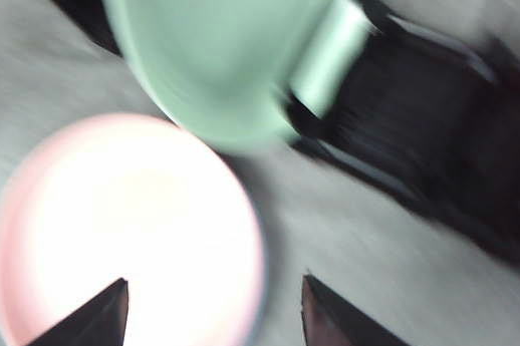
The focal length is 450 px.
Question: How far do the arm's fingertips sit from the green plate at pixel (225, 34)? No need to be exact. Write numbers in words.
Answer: Twenty-one centimetres

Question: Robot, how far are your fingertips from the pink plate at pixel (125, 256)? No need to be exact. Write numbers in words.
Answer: Twenty-three centimetres

